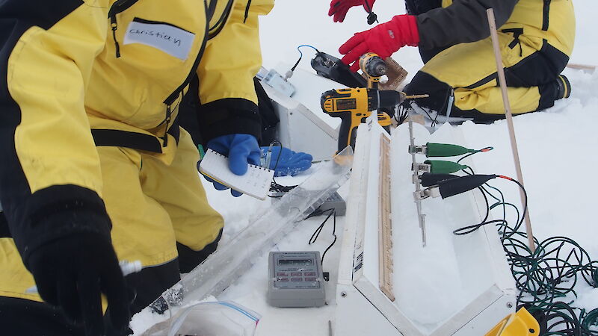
Measured end to end, the spiral notebook is approximately 0.14 m.
The physical width of the blue glove at (x=235, y=154) comes out to 0.11 m.
Measured from the camera, the farther of the blue glove at (x=235, y=154) and the red glove at (x=381, y=39) is the red glove.
Of the yellow drill at (x=361, y=101) and the name tag, nearest the camera position is the name tag.
